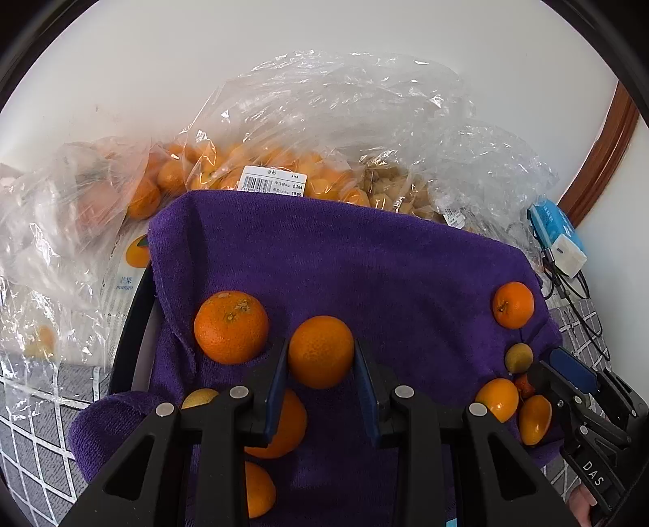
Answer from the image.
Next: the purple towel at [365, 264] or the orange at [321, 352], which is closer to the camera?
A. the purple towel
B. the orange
B.

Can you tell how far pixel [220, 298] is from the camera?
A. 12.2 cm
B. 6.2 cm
A.

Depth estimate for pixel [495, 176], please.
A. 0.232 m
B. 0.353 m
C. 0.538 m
A.

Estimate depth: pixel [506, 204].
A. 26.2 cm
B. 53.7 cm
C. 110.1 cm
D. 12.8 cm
A.

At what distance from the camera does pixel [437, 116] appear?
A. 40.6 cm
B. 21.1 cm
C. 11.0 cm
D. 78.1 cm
B.

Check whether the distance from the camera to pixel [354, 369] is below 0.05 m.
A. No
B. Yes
A.

